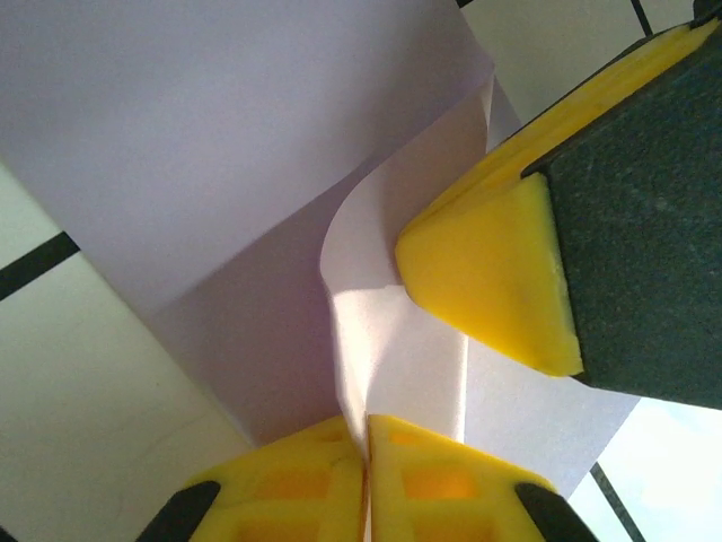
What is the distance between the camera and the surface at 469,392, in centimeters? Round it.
It's roughly 11cm from the lens.
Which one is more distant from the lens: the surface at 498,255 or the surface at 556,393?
the surface at 556,393
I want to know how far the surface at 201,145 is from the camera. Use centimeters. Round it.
8cm, roughly.
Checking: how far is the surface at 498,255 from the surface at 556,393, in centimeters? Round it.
It comes to 7cm.
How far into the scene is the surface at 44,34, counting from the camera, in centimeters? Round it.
7cm.
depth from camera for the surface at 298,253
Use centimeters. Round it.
Its depth is about 9cm.
